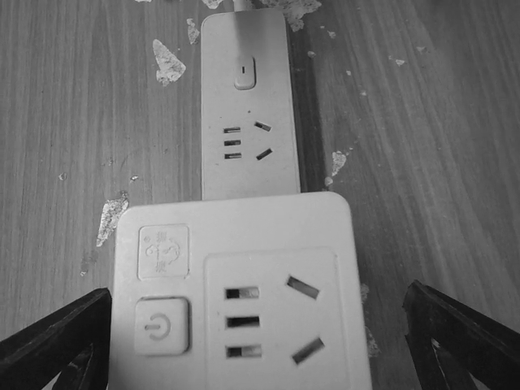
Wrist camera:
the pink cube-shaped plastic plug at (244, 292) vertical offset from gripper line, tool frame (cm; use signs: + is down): -1.9
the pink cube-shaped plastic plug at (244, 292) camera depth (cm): 7.5
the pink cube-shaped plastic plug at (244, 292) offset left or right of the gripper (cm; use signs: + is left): +0.5
